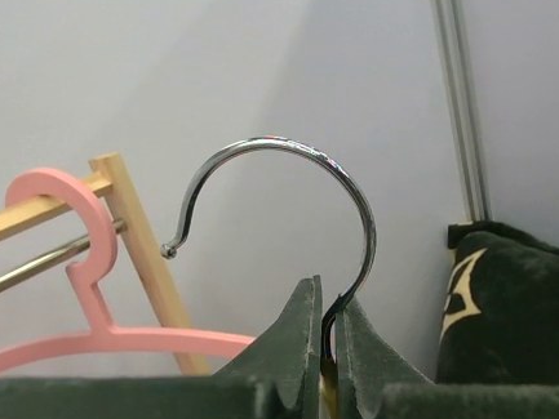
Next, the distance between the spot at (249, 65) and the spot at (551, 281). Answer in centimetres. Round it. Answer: 44 cm
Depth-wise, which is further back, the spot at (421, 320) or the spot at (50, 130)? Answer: the spot at (421, 320)
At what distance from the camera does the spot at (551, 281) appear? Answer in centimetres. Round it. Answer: 57 cm
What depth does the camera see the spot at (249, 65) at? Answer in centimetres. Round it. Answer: 59 cm
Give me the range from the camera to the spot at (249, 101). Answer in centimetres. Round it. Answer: 59 cm
